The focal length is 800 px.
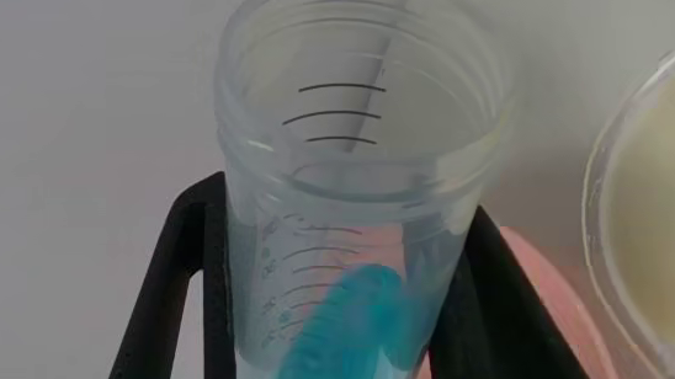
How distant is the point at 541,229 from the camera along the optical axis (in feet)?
1.053

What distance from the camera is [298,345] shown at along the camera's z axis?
0.108 m

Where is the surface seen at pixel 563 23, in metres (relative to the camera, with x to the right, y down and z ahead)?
(0.086, -0.063, 0.319)

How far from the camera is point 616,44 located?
304mm

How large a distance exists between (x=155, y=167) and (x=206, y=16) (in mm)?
64

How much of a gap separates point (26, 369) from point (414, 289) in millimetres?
267

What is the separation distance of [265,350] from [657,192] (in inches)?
8.45

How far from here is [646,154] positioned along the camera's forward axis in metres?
0.291

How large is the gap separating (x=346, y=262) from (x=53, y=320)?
256 mm

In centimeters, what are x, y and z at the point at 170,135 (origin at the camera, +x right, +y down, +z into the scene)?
(-6.8, -2.2, 32.0)

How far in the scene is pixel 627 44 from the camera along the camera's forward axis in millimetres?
301

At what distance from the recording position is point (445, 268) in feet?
0.339

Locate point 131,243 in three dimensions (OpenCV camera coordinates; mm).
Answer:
(-88, 23, 330)

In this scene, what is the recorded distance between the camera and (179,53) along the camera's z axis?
30.5cm

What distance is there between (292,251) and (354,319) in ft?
0.043

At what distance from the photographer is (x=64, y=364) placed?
0.334 m

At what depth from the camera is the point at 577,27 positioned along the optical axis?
31.5cm
